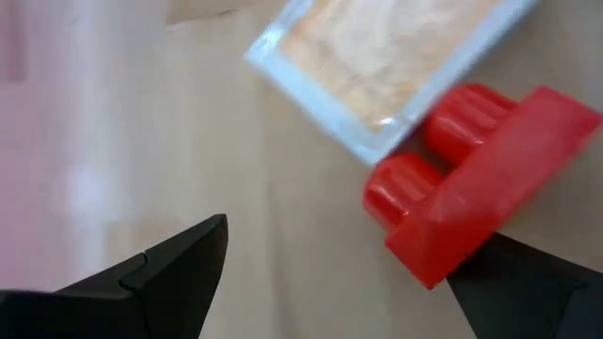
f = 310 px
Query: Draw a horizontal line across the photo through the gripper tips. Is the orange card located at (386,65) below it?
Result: no
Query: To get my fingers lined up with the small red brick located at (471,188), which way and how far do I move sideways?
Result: 3 centimetres right
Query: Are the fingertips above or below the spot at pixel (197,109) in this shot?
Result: below
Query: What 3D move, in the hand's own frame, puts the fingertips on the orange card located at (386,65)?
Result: 2 centimetres right, 5 centimetres up and 2 centimetres forward
